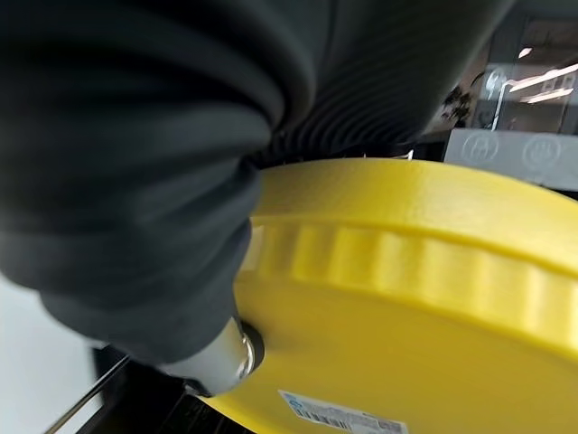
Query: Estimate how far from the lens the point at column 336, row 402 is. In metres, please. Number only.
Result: 0.132
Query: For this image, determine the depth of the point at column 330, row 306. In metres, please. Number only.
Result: 0.084
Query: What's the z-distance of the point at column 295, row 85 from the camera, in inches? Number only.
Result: 2.3
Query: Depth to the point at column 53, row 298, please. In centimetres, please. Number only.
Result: 6.0
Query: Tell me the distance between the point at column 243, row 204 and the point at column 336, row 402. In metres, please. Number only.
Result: 0.114
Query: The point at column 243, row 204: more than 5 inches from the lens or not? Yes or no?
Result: no
